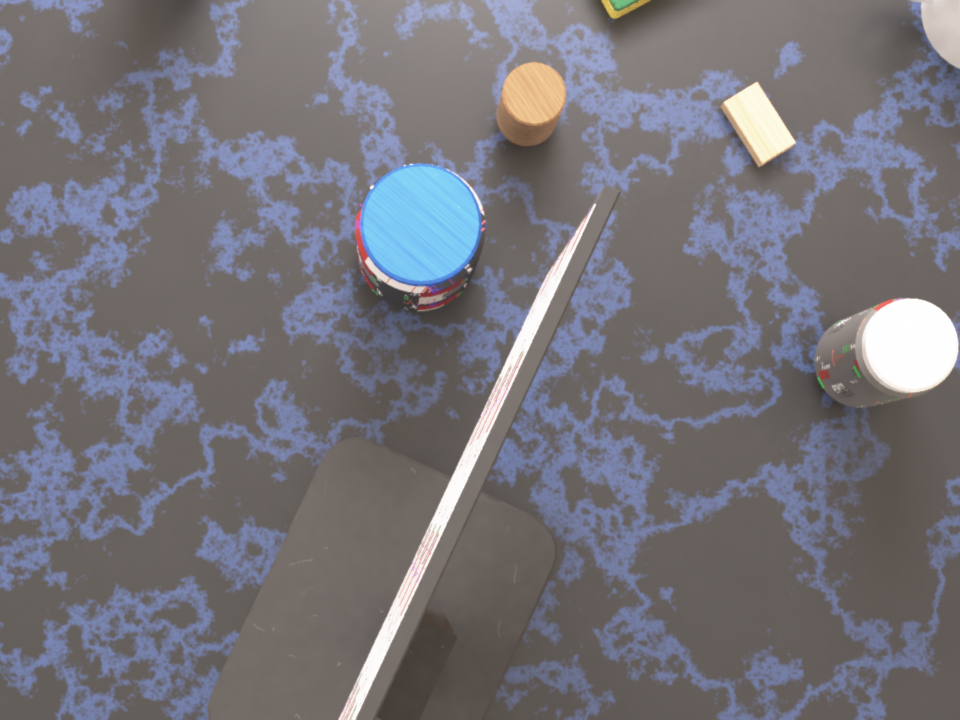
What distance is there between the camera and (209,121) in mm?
1344

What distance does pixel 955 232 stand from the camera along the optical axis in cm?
136.2

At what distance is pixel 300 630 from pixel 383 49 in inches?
15.50

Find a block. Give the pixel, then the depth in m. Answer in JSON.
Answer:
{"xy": [758, 124], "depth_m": 1.345}

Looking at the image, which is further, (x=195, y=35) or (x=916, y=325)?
(x=195, y=35)

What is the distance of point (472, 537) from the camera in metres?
1.321

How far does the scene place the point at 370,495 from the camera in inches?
51.98

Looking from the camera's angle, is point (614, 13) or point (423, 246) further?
point (614, 13)

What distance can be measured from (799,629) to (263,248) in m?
0.440

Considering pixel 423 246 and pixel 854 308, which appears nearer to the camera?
pixel 423 246

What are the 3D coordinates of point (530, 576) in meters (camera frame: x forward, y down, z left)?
(1.321, 0.143, -0.033)

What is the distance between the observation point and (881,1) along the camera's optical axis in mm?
1371

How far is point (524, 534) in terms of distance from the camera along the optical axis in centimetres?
132.3

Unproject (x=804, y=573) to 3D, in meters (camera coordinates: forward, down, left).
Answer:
(1.339, 0.143, -0.218)

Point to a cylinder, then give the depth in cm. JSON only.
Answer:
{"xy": [530, 104], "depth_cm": 128.0}

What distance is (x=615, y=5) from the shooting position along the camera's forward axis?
133.6 centimetres

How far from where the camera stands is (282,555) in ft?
4.313

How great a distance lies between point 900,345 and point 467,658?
350mm

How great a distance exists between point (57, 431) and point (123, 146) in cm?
19.6
